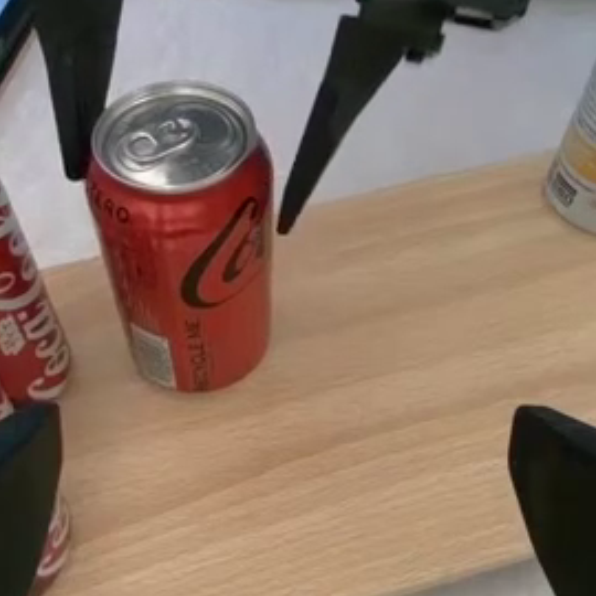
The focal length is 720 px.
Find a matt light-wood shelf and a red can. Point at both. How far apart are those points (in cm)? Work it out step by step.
Matt light-wood shelf: at (480, 400), depth ≈ 30.2 cm
Red can: at (188, 241), depth ≈ 23.1 cm
Difference across the image ≈ 13.6 cm
Depth difference = 30.2 − 23.1 = 7.1 cm
Straight-line distance = √(difference across the image² + depth difference²) = √(13.6² + 7.1²) = 15.3 cm
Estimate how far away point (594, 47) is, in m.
0.502
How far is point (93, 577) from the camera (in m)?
0.272
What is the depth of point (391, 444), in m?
0.293
